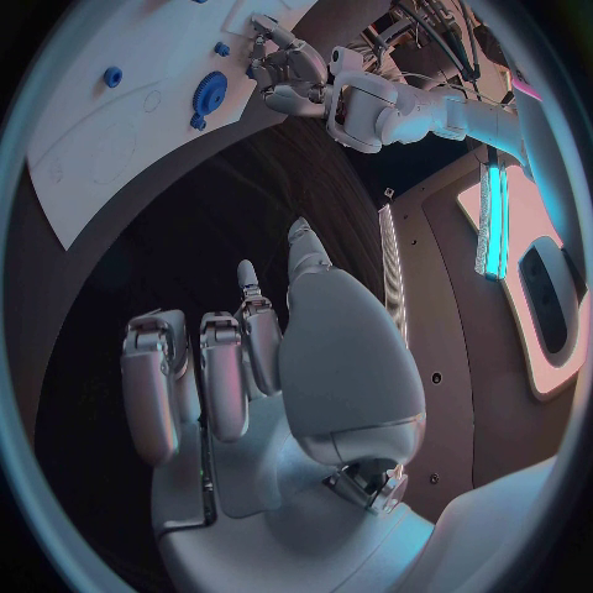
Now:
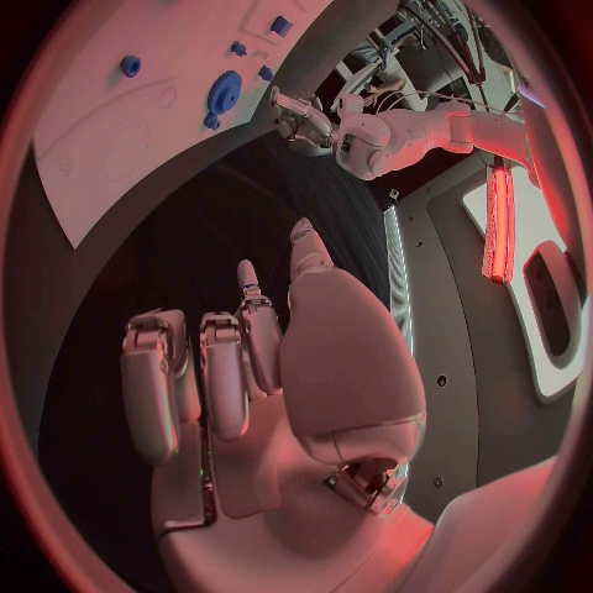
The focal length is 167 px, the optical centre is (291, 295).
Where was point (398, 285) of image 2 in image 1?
[393, 288]
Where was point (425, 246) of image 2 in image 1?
[420, 244]
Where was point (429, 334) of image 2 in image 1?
[424, 332]
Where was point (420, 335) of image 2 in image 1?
[415, 334]
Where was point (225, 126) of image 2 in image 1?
[212, 126]
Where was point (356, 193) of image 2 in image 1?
[351, 191]
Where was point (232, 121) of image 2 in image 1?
[220, 121]
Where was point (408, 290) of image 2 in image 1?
[403, 292]
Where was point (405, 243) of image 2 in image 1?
[400, 243]
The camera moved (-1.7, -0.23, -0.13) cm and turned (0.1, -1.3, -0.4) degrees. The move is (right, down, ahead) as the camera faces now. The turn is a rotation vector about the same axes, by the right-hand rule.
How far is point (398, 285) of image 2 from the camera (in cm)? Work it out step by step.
Same point in image 1: (393, 288)
Lens distortion: too large to triangulate
Depth by eye ≈ 166.8 cm
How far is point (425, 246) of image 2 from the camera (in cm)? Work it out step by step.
Same point in image 1: (420, 244)
Lens distortion: too large to triangulate
Depth by eye ≈ 154.4 cm
